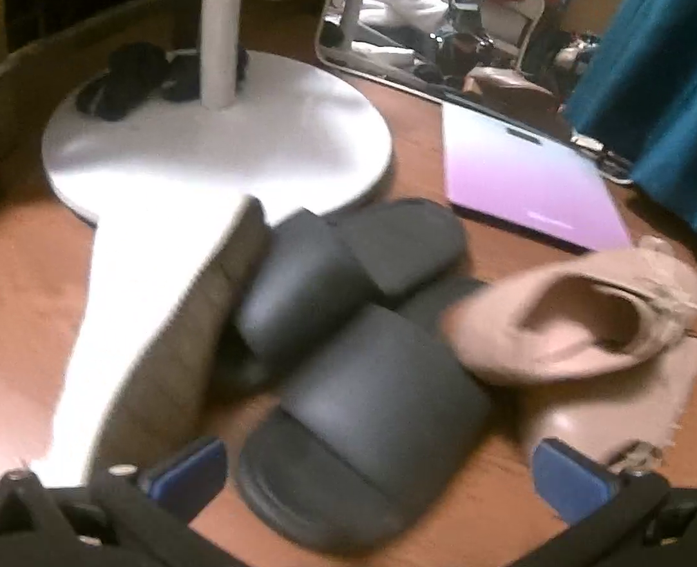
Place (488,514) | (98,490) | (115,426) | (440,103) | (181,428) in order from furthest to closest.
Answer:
(440,103) > (488,514) > (181,428) > (115,426) > (98,490)

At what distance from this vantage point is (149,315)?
0.232 meters

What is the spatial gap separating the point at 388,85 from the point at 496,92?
0.456 meters

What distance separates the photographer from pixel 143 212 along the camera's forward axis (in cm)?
28.0

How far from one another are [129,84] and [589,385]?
1.714 ft

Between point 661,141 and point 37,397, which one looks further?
point 661,141

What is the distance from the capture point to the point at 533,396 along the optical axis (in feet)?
1.002

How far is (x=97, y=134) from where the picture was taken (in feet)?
1.383

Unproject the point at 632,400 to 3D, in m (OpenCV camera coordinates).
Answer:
(0.206, 0.081, 0.296)

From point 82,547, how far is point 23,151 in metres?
0.521

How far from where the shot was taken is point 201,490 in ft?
0.367

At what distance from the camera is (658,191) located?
564 mm

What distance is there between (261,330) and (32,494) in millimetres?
227

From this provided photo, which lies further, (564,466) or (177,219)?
(177,219)

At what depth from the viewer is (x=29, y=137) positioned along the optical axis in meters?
0.442

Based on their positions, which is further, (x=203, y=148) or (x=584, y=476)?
(x=203, y=148)

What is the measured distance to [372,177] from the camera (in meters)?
0.460

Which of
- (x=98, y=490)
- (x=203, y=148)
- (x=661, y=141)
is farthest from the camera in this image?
(x=661, y=141)

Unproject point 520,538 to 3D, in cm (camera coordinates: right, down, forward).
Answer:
(11.6, 17.1, 27.6)

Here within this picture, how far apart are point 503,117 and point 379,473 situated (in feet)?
1.975

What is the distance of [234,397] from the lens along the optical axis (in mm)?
302

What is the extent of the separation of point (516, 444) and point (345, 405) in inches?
5.86

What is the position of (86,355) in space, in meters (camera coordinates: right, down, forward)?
(-0.133, 0.033, 0.214)
